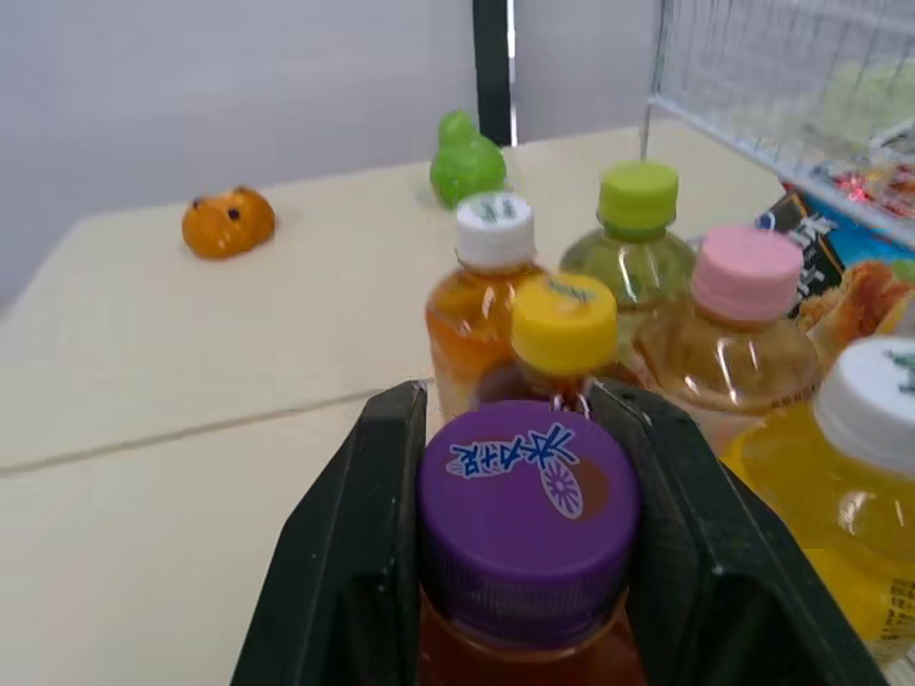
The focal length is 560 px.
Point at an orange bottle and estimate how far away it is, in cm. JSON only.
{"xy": [468, 307], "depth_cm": 21.4}
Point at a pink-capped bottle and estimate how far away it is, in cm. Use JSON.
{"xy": [719, 350], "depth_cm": 17.5}
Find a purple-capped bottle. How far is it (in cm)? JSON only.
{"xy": [529, 492], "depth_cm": 7.2}
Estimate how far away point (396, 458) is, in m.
0.070
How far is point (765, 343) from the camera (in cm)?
17.0
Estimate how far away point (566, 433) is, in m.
0.080
